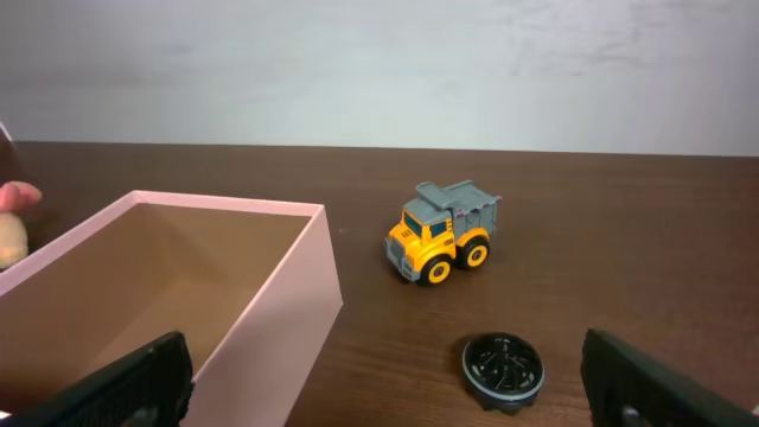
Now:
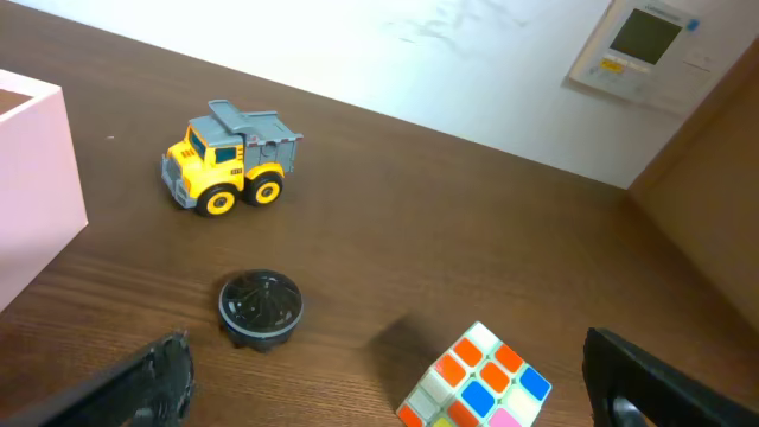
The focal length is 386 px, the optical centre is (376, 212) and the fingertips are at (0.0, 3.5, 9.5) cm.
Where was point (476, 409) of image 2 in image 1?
out of view
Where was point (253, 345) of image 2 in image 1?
[501, 408]
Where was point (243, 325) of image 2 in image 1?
[491, 388]
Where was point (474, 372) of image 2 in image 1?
out of view
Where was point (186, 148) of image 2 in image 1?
[404, 230]
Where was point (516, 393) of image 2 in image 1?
out of view
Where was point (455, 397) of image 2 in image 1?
out of view
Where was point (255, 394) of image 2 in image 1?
out of view
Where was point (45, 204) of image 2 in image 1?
[321, 293]
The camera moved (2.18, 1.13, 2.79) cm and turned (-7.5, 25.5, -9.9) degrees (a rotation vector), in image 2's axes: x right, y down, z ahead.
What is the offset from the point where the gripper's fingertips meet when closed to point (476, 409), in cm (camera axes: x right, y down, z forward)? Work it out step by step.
In image 1: out of view, so can't triangulate
Depth ≈ 19.5 cm
Right of the camera ≈ 5.1 cm
Down from the camera ≈ 10.1 cm
Offset = (right, down, depth) - fingertips = (5.1, 10.1, 19.5) - (0.0, 3.5, 9.5) = (5.1, 6.6, 10.0) cm
Between the fingers? no
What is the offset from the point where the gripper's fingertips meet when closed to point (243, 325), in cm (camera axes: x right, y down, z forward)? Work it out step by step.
In image 1: (491, 388)
Lens distortion: small
Without the rotation = (491, 388) rotated by (7.5, -25.5, 9.9) degrees = (289, 329)
Disparity in x = 289 - 243 = 46 px
Pixels from centre = 289 - 376 = -87 px
Depth = (focal length * move right - pixels from centre * move ahead) / disparity = (386 * 2.18 - (-87) * 2.79) / 46 = (841.48 - (-242.73)) / 46 = 1084.21 / 46 = 23.6 cm
Right of the camera = (x - centre x) * depth / focal length = (243 - 376) * 23.6 / 386 = -8.1 cm
Down from the camera = (y - centre y) * depth / focal length = (325 - 212) * 23.6 / 386 = 6.9 cm
Offset = (right, down, depth) - fingertips = (-8.1, 6.9, 23.6) - (0.0, 3.5, 9.5) = (-8.1, 3.4, 14.1) cm
Between the fingers? no
